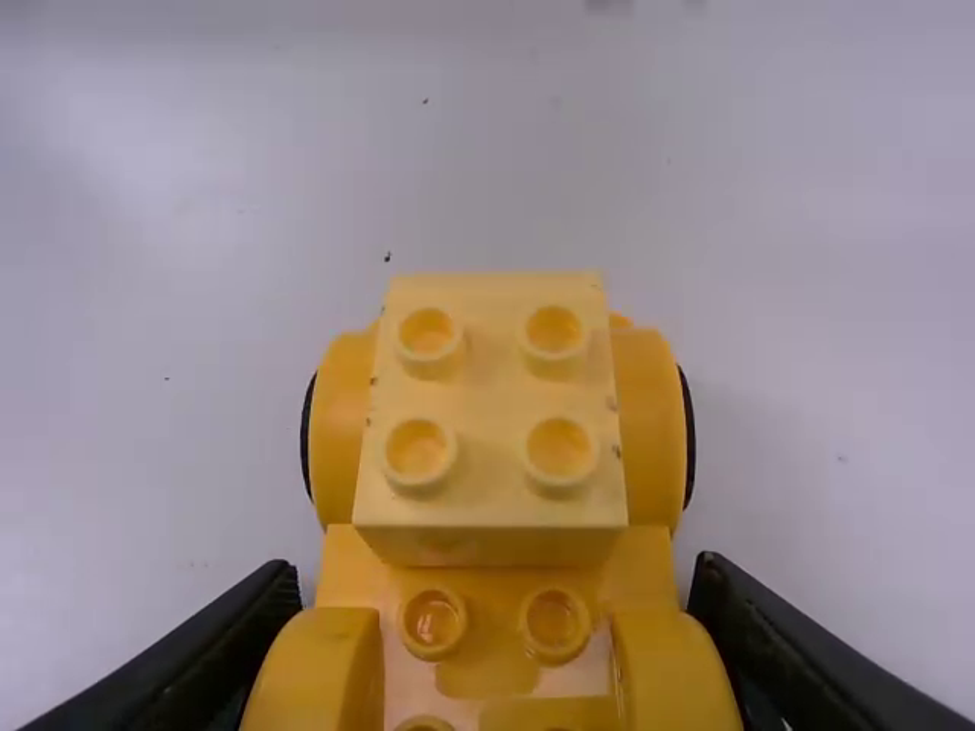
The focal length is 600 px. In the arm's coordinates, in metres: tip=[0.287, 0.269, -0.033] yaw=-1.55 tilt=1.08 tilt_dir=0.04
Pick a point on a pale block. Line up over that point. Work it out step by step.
Pale block: at (488, 396)
Where the gripper would land: (493, 591)
Error right in the picture ≈ 0.000 m
Error up in the picture ≈ 0.014 m
Picture right, in the arm's axes = (cos(yaw), sin(yaw)) = (cos(-1.55), sin(-1.55)) = (0.021, -1.000)
Picture up, in the arm's axes = (-sin(yaw), cos(yaw)) = (1.000, 0.021)
Move = error right × picture right + error up × picture up = 0.000 × (0.021, -1.000) + 0.014 × (1.000, 0.021) = (0.014, 0.000) m
Goal = tip + move = (0.287, 0.269) + (0.014, 0.000) = (0.301, 0.269) m
Distance to move = √(0.014² + 0.000²) = 0.014 m
Lined up before the move (within 0.02 m)? 0.014 < 0.02, so yes
